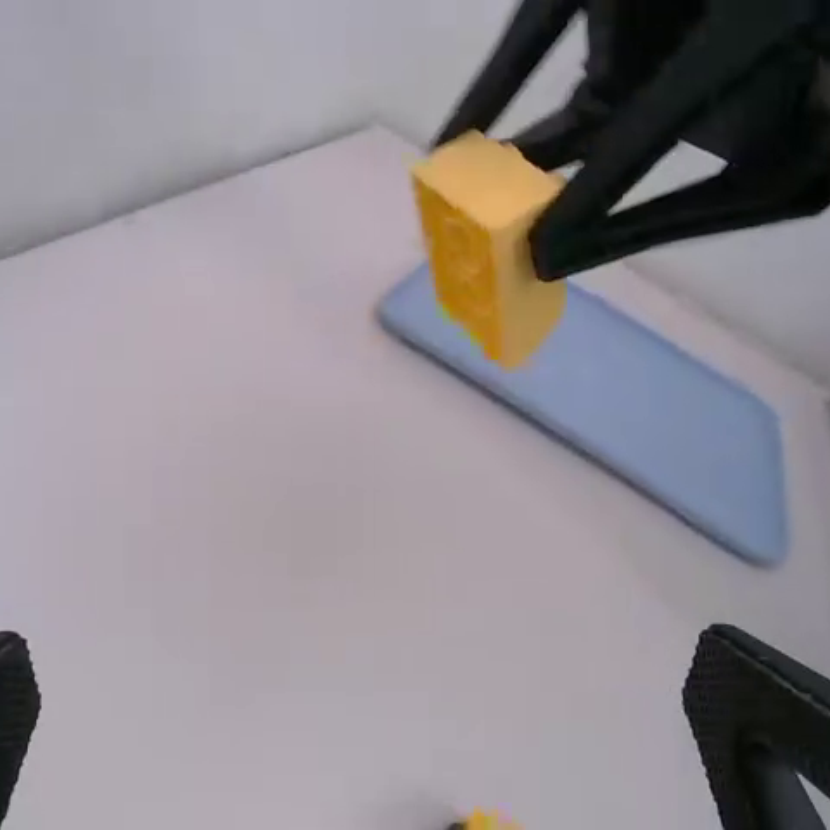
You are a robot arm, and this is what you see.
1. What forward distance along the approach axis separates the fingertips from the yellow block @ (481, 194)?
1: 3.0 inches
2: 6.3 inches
1: 3.0 inches
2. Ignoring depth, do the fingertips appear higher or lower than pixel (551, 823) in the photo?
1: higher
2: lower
1: higher
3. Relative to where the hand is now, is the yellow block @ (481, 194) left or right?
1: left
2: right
2: right
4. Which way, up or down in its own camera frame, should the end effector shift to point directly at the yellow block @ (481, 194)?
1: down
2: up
2: up
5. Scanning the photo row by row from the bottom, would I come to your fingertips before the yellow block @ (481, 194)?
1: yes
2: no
1: yes
